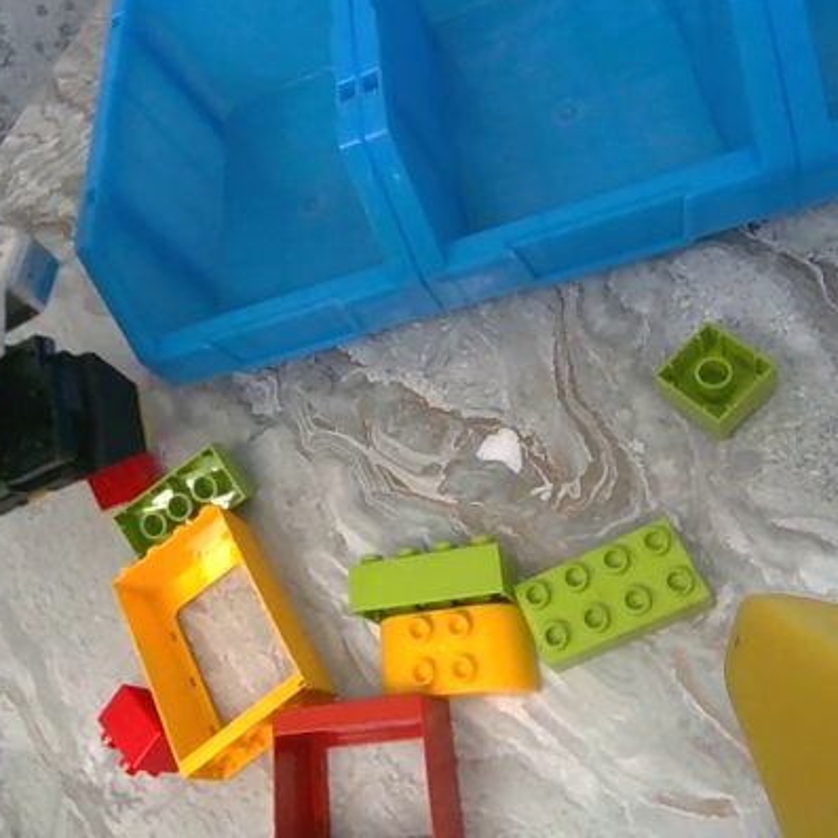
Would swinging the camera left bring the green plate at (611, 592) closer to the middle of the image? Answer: no
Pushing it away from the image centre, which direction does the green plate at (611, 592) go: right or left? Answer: right
